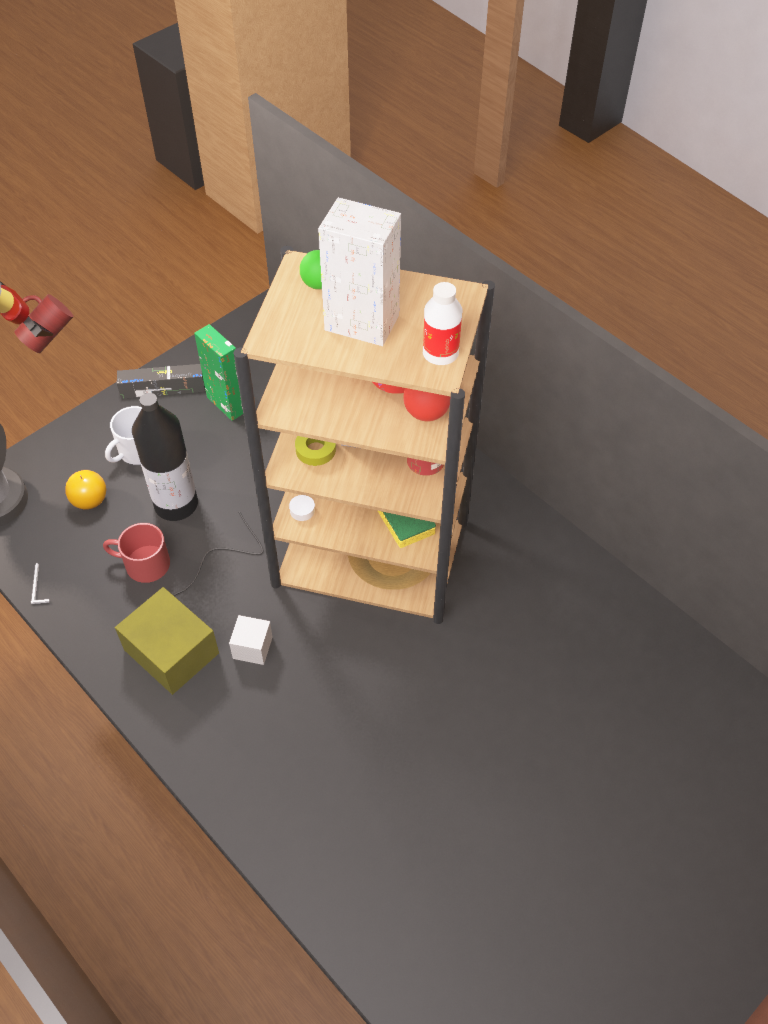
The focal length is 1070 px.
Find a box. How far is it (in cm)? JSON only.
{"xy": [167, 640], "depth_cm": 185.3}
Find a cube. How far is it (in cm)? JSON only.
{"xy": [251, 640], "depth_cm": 188.5}
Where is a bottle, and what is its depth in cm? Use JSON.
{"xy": [164, 460], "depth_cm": 195.1}
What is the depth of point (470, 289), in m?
1.59
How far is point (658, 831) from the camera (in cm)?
174.7
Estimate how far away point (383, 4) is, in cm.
449.9
